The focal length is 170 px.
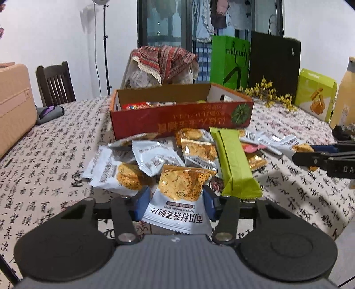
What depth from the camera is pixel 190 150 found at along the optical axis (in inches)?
10.57

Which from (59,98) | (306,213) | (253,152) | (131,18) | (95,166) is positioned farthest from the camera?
(131,18)

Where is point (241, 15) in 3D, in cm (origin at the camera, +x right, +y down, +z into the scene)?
(124.5, -251.2, 223.3)

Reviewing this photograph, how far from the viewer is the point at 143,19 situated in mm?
1549

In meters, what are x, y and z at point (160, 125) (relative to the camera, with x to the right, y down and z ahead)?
(-0.031, -0.045, 0.327)

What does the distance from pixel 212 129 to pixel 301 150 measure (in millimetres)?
163

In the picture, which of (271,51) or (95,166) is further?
(271,51)

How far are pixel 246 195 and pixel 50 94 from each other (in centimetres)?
103.7

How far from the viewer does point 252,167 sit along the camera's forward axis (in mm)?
244

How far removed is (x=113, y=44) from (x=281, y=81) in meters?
1.663

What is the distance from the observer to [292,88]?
61.4 centimetres

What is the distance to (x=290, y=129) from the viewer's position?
398 millimetres

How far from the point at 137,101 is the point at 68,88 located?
2.819ft

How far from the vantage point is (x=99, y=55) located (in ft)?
4.730

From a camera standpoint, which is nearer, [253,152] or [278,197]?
[278,197]

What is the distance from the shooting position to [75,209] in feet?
0.252

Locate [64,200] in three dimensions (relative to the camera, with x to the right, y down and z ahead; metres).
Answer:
(-0.160, 0.075, 0.191)

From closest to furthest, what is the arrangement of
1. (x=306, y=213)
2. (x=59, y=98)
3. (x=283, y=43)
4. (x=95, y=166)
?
(x=306, y=213)
(x=95, y=166)
(x=283, y=43)
(x=59, y=98)

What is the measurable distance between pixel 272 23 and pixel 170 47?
2243 mm

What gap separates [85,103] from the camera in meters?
0.616

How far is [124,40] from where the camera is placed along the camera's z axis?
153.7cm

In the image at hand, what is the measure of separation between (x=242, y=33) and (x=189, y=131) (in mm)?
4242

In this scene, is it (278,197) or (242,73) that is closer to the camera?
(278,197)
